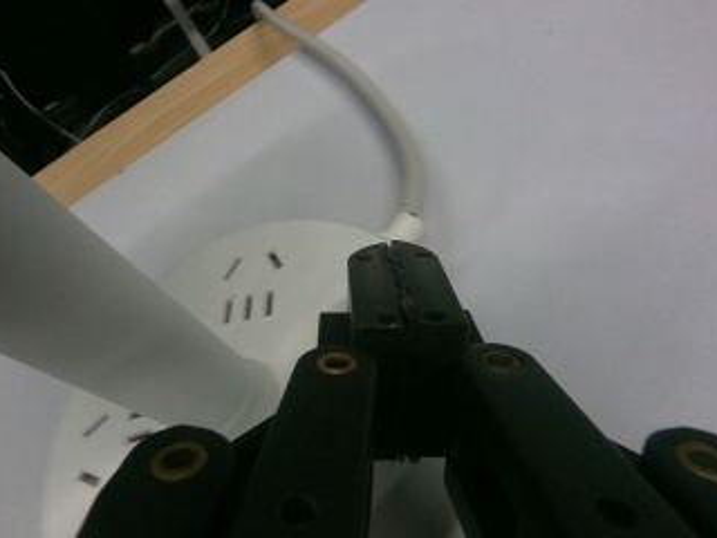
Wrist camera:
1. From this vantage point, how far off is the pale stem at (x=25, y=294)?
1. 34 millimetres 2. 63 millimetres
2
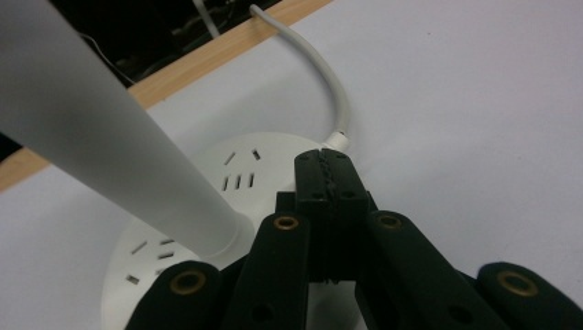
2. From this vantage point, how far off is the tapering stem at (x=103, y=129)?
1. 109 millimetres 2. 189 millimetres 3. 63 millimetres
3
